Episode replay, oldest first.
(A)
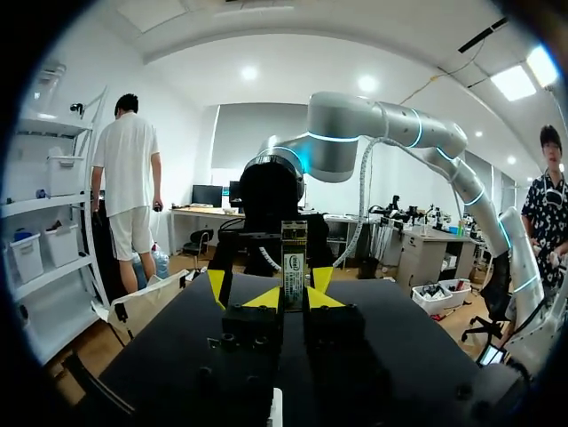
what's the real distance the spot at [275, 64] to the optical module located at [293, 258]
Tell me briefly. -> Roughly 2411 mm in a straight line.
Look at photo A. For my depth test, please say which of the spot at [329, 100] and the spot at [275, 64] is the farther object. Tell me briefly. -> Looks like the spot at [275, 64].
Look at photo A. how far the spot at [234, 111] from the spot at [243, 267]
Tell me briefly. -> Around 2607 mm, point to point.
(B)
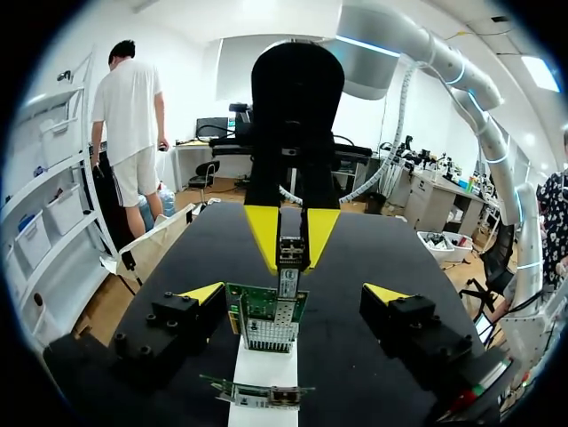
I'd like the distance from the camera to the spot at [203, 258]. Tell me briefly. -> I'd say 362 mm.
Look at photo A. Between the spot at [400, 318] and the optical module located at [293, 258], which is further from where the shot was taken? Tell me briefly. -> The spot at [400, 318] is the more distant one.
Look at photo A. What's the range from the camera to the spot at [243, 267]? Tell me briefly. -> About 2459 mm from the camera.
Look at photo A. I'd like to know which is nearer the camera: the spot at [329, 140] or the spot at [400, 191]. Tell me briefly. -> Looks like the spot at [329, 140].
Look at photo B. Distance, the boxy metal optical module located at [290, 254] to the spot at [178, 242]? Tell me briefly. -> Roughly 389 mm.
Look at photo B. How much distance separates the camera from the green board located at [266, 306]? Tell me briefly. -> Depth: 146 mm.
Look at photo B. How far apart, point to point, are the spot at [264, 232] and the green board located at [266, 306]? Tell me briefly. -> 67 mm or so.
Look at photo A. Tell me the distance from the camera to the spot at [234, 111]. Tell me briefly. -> Roughly 2816 mm.
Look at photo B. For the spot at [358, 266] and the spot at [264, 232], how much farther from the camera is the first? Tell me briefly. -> by 256 mm
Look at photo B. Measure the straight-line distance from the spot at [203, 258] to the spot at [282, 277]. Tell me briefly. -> I'd say 304 mm.
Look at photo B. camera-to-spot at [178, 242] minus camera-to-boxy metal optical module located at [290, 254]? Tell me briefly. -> The spot at [178, 242] is farther by 271 mm.
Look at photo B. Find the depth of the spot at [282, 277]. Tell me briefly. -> Its depth is about 124 mm.
